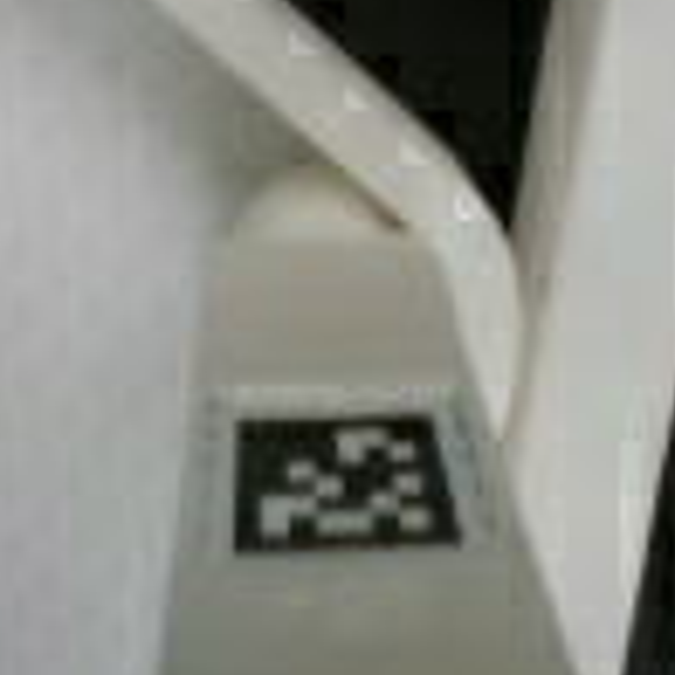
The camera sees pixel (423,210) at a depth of 16 centimetres.
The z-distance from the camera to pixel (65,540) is 18 centimetres.
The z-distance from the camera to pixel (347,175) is 16 centimetres.
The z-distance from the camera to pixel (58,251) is 18 centimetres.
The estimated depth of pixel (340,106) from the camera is 15 centimetres.
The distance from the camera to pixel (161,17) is 17 centimetres.
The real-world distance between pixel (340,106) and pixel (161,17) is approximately 3 centimetres.
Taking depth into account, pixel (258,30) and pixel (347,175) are 2 centimetres apart.
